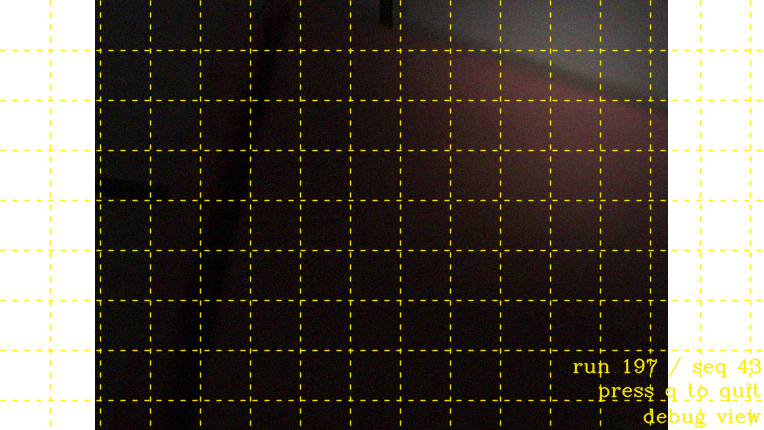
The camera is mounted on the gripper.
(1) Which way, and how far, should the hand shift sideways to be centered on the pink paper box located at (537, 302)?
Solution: Just about 25 millimetres to the right.
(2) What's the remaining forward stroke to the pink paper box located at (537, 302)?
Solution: I'd say 30 millimetres.
